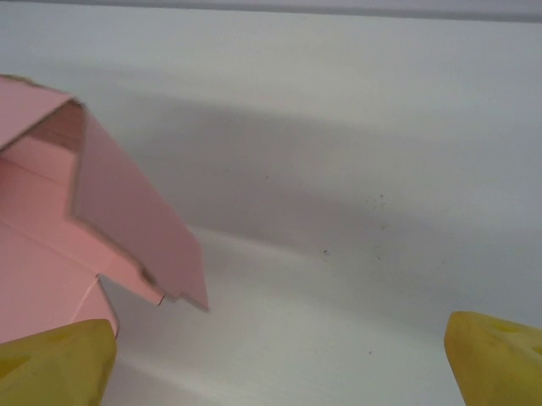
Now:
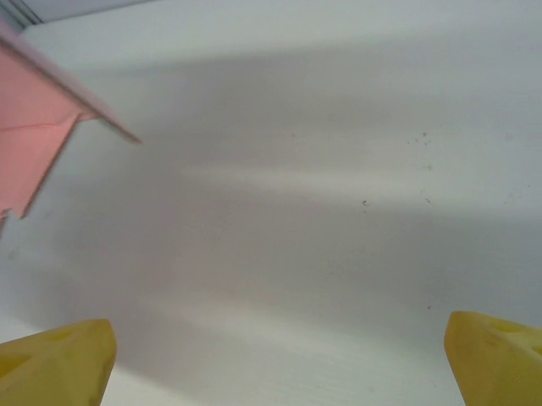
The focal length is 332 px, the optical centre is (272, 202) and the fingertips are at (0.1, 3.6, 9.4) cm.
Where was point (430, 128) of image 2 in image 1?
[387, 191]
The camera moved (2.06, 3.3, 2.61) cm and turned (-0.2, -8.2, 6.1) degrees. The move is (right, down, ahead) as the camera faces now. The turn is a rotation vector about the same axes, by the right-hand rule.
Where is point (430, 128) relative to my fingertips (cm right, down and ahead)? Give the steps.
Same point in image 1: (387, 191)
Lens distortion: small
Without the rotation = (387, 191) rotated by (0.2, 8.2, -6.1) degrees = (441, 174)
Parallax in y = 174 − 128 = 46 px
Pixels from centre = 174 − 202 = -28 px
Depth = (focal length × move down − pixels from centre × move ahead) / parallax = (332 × 3.3 − (-28) × 2.61) / 46 = (1095.6 − (-73.08)) / 46 = 1168.68 / 46 = 25.4 cm
Right of the camera = (x − centre x) × depth / focal length = (430 − 272) × 25.4 / 332 = 12.1 cm
Down from the camera = (y − centre y) × depth / focal length = (128 − 202) × 25.4 / 332 = -5.7 cm
Offset = (right, down, depth) − fingertips = (12.1, -5.7, 25.4) − (0.1, 3.6, 9.4) = (12.0, -9.3, 16.0) cm
Between the fingers? no
